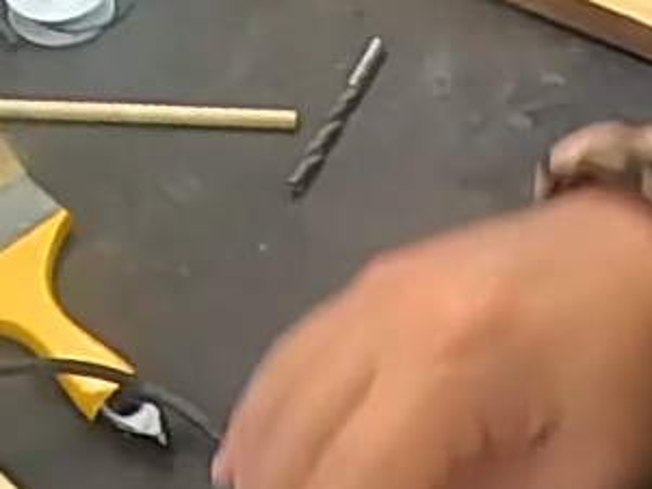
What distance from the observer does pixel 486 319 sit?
264 millimetres

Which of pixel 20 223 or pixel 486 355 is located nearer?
pixel 486 355

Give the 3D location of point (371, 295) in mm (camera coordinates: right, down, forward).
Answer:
(11, 12, 297)

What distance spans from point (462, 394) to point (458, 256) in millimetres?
43

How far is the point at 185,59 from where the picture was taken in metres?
0.746

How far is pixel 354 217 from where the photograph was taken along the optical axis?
2.180 ft

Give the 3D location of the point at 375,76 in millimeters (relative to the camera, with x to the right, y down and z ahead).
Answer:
(29, -98, 727)

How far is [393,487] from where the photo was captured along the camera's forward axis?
261 millimetres

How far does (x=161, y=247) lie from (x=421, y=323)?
1.322 ft

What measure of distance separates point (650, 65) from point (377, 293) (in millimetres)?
490

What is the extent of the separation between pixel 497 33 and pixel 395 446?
0.535 metres

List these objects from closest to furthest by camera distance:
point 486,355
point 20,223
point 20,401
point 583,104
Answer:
point 486,355 < point 20,401 < point 20,223 < point 583,104

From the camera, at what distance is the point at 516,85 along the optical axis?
736 mm

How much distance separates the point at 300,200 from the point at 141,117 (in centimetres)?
10.6

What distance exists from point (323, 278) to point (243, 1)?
0.225 m

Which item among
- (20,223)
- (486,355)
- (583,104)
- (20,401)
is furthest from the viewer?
(583,104)

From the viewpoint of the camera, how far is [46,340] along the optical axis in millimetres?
614

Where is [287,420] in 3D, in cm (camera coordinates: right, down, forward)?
(-0.8, 3.9, 28.7)

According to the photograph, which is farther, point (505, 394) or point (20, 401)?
point (20, 401)

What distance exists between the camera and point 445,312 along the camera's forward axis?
26.6 centimetres

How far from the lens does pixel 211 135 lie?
2.312ft

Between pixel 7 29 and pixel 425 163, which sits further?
pixel 7 29

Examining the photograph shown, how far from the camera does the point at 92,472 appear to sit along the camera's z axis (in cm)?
57.6
